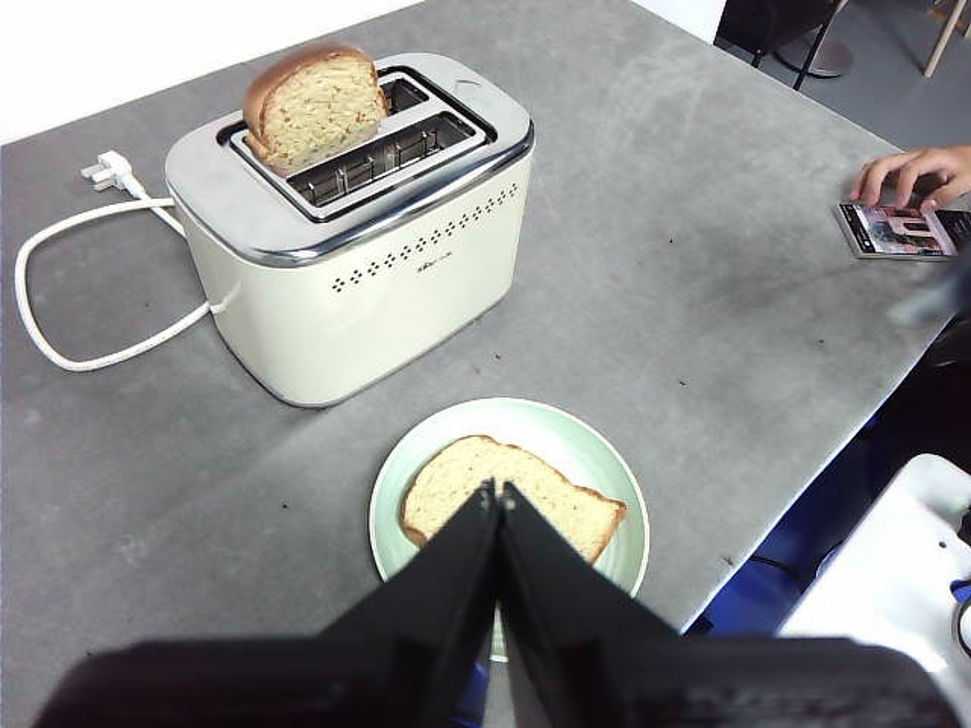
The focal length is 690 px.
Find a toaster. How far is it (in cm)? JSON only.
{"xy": [342, 266], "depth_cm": 43.7}
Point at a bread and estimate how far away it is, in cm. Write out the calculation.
Location: (314, 105)
Endpoints: (249, 132), (377, 77)
Apparent size = √((377 − 249)² + (132 − 77)²) = 139 px
Actual size ≈ 9.8 cm
Distance = focal length × actual size / apparent size = 690 × 9.8 / 139 = 48.6 cm
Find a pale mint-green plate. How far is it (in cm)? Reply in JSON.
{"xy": [551, 433], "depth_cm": 55.5}
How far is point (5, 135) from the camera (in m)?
0.72
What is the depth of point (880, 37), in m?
2.79
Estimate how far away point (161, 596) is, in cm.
46.3
